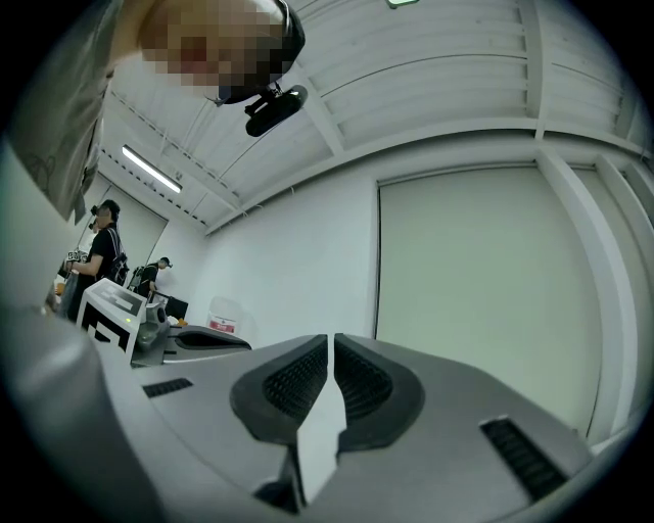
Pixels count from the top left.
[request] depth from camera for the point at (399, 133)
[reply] 37.9 inches.
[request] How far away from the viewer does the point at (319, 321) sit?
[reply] 34.0 inches.
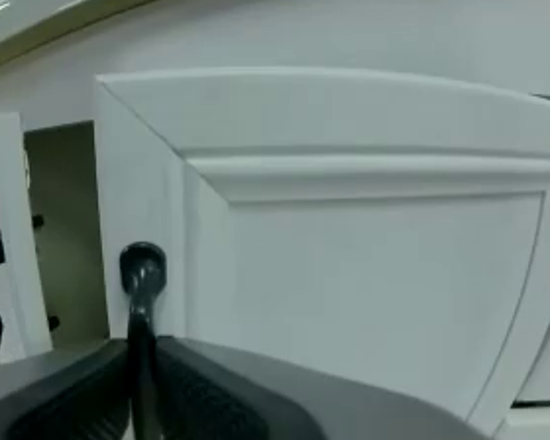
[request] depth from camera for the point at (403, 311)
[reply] 6.5 inches.
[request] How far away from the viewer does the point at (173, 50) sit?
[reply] 7.5 inches.
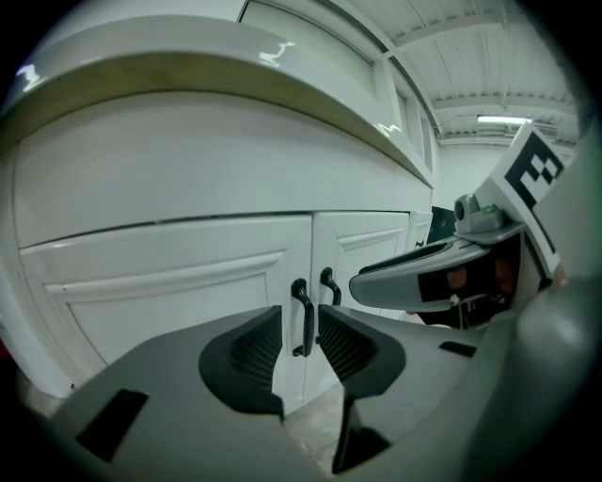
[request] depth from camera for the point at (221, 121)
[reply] 2.7 inches.
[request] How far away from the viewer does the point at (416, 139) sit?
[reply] 61.6 inches.
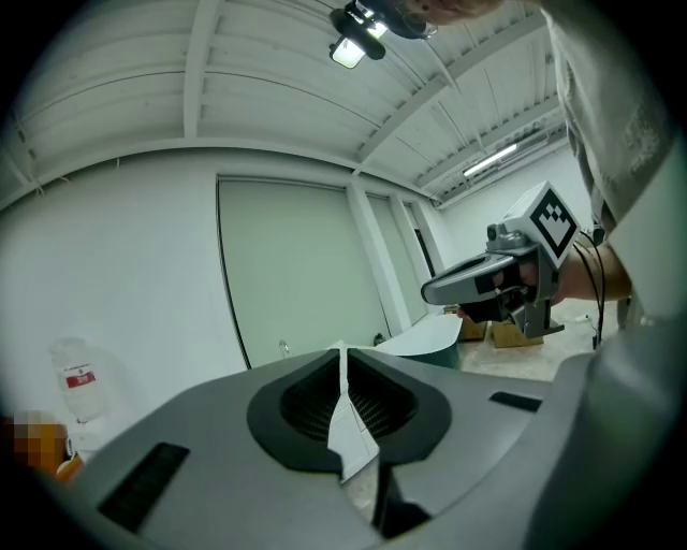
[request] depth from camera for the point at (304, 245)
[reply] 59.8 inches.
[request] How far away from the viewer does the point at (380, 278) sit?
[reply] 75.2 inches.
